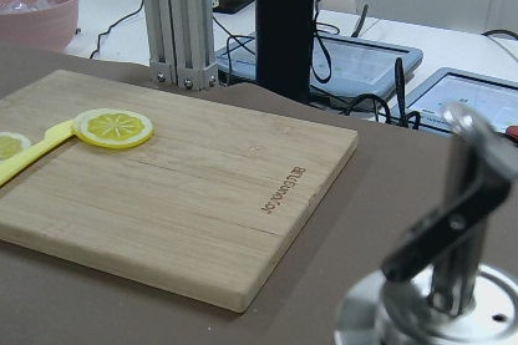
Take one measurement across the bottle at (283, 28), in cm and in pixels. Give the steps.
Actual size ≈ 6.9 cm
Opposite edges: (255, 28), (312, 30)
Size in pixels = √((312 − 255)² + (30 − 28)²) = 57 px
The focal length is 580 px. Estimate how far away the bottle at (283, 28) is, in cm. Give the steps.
Distance = focal length × actual size / size in pixels = 580 × 6.9 / 57 = 70.2 cm
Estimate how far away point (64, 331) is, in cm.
33.7
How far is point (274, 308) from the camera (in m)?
0.359
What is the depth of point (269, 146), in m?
0.490
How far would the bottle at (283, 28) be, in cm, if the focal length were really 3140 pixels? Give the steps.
Distance = focal length × actual size / size in pixels = 3140 × 6.9 / 57 = 380.1 cm
